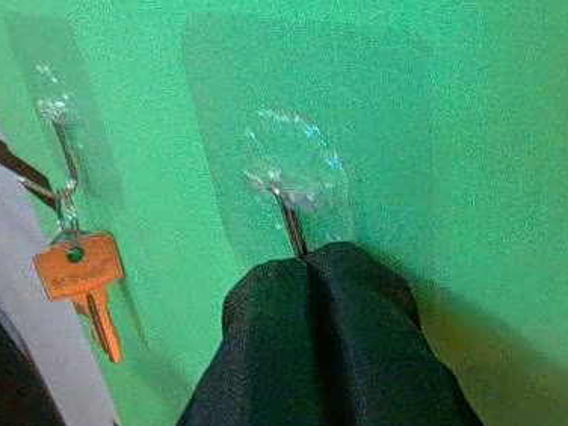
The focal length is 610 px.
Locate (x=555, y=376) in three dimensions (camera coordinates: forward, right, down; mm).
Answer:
(82, 36, 22)

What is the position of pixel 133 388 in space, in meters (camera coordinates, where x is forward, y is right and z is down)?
(0.277, -0.070, 0.082)

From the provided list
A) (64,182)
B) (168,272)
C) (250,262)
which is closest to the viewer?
(250,262)

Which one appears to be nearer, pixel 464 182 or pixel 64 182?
pixel 464 182

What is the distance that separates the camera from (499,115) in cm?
7.0

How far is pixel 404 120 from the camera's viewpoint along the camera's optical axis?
0.080 meters

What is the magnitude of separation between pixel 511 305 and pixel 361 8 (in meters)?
0.044

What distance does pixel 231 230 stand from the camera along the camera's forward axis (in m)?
0.130

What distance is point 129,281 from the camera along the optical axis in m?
0.209

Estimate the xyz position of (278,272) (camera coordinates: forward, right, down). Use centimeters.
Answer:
(9.6, -0.1, 1.0)

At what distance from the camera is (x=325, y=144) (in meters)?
0.095

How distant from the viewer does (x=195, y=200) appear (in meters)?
0.137

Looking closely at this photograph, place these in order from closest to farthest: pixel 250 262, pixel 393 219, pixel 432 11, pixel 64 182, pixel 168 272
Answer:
pixel 432 11
pixel 393 219
pixel 250 262
pixel 168 272
pixel 64 182

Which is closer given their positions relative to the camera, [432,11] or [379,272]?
[432,11]

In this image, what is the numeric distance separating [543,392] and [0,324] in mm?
685

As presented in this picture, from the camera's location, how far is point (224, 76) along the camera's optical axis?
0.107 m

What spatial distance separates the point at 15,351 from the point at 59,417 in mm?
115

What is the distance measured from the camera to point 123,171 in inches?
6.53

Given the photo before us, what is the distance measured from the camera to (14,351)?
64.4cm

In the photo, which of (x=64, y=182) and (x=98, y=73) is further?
(x=64, y=182)

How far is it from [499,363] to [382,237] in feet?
0.081

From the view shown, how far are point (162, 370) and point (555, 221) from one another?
0.186 meters
